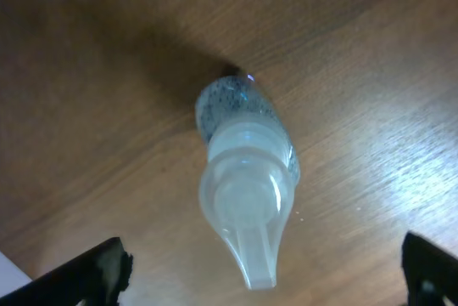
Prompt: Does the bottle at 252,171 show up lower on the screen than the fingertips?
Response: No.

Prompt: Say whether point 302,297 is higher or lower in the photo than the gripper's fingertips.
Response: In the photo, point 302,297 appears lower than the gripper's fingertips.

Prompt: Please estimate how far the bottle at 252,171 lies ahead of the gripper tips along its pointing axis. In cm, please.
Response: The bottle at 252,171: 2.3 cm.

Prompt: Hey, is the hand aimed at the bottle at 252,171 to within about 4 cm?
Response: yes

